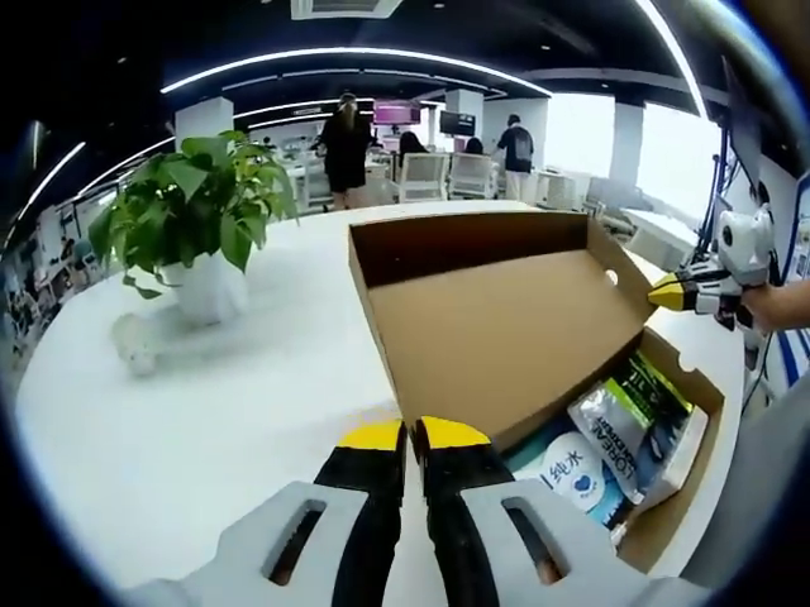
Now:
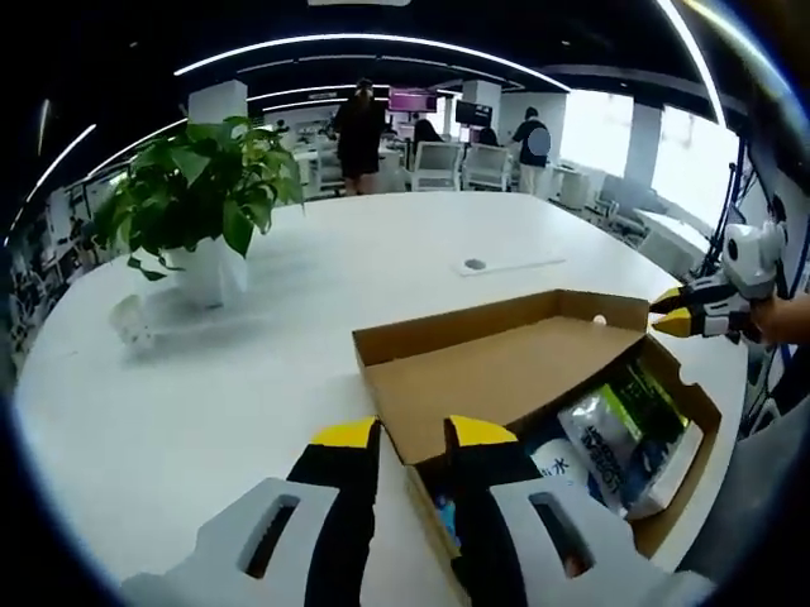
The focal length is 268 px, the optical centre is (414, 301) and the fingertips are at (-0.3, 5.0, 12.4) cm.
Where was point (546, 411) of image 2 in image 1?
[555, 407]
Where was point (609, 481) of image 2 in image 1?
[622, 468]
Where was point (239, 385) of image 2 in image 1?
[244, 400]
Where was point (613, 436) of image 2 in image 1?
[622, 426]
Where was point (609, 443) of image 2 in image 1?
[619, 432]
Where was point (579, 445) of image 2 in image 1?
[590, 437]
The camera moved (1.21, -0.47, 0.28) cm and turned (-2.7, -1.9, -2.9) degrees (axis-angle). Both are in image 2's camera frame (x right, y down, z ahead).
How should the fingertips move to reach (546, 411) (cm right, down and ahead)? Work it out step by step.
Same point in image 1: (555, 407)
Lens distortion: too large to triangulate
Depth by eye: about 16.9 cm
Right of the camera: about 9.8 cm
Down from the camera: about 8.2 cm
From the fingertips = (right, down, depth) - fingertips = (9.8, 8.2, 16.9) - (-0.3, 5.0, 12.4) = (10.1, 3.2, 4.5) cm
Is that point where the fingertips would close? no
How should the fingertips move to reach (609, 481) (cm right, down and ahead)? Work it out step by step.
Same point in image 1: (622, 468)
Lens distortion: too large to triangulate
Depth by eye: about 13.0 cm
Right of the camera: about 15.3 cm
Down from the camera: about 14.1 cm
From the fingertips = (right, down, depth) - fingertips = (15.3, 14.1, 13.0) - (-0.3, 5.0, 12.4) = (15.6, 9.1, 0.6) cm
Is that point where the fingertips would close? no
